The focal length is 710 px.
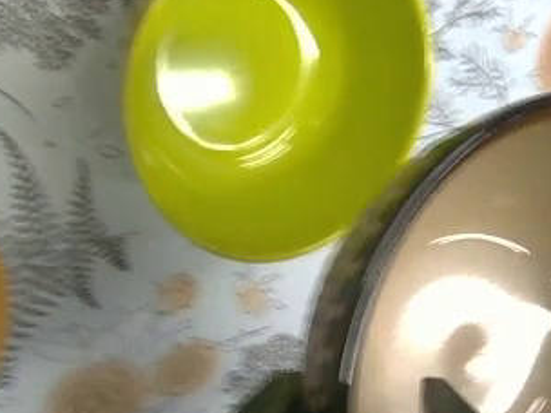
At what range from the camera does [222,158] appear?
0.914 feet

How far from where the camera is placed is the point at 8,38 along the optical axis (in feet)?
0.78

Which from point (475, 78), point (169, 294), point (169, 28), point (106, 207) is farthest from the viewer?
point (475, 78)

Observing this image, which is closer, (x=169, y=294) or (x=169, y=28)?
(x=169, y=28)

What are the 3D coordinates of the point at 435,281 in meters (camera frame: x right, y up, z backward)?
(0.037, -0.017, -0.161)

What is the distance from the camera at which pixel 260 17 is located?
0.874 ft

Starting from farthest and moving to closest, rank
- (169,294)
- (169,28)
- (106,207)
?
(169,294) > (106,207) > (169,28)

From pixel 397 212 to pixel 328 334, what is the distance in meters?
0.03

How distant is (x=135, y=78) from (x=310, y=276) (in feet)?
0.52

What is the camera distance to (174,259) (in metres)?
0.29

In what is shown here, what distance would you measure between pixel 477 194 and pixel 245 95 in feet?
0.45

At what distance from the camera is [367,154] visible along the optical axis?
0.28 meters

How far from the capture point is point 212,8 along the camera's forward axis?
257mm

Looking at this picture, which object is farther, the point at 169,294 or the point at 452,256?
the point at 169,294

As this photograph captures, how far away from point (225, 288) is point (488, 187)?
177mm

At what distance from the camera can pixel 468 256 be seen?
0.536 feet

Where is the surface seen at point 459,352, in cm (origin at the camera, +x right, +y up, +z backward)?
(4.5, -3.5, -16.6)

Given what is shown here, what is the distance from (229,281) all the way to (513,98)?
0.18 m

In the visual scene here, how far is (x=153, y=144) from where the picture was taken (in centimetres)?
25.0

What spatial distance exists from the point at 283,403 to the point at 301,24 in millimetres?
186

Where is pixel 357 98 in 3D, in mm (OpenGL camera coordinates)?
(32, 41, -279)

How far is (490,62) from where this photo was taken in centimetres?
34.6

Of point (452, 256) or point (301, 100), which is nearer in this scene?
point (452, 256)
